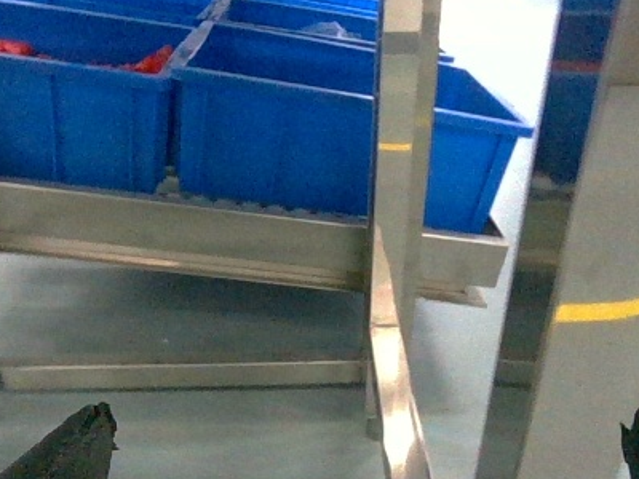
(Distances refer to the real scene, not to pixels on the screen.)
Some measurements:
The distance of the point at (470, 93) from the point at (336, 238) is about 16.5 in.
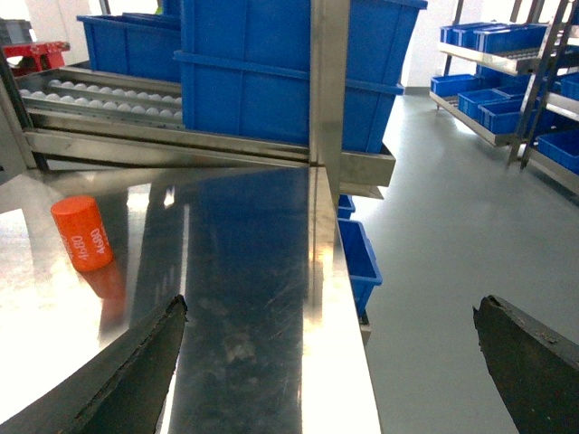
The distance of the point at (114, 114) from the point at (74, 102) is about 3.9 in.
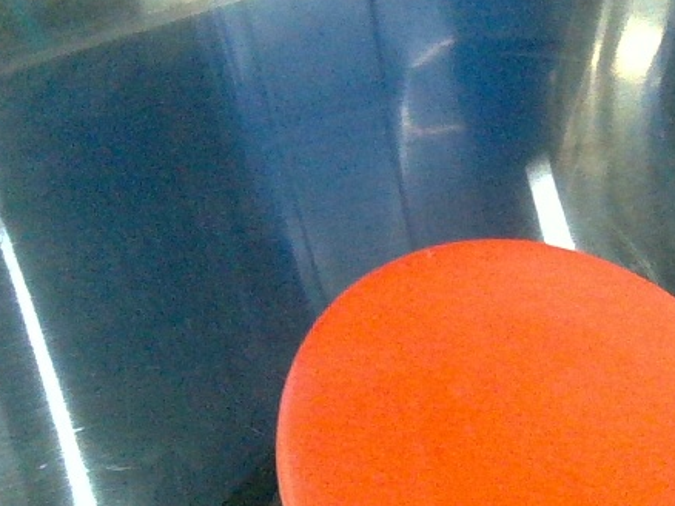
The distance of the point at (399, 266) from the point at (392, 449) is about 0.8 in.
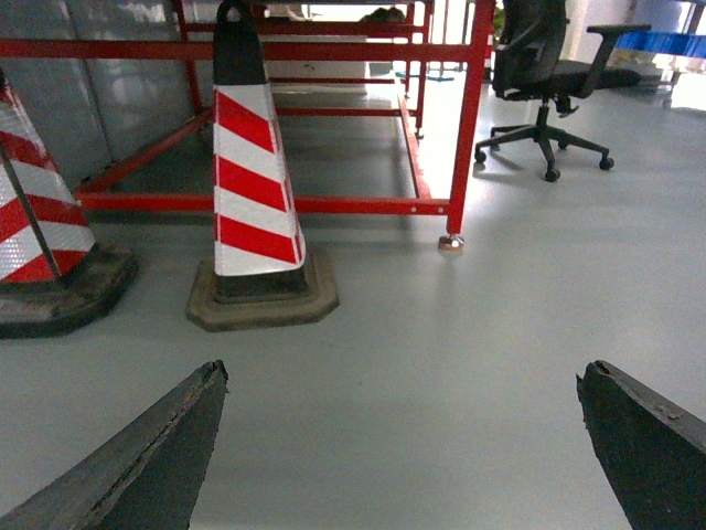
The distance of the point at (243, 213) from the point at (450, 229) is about 25.8 in.
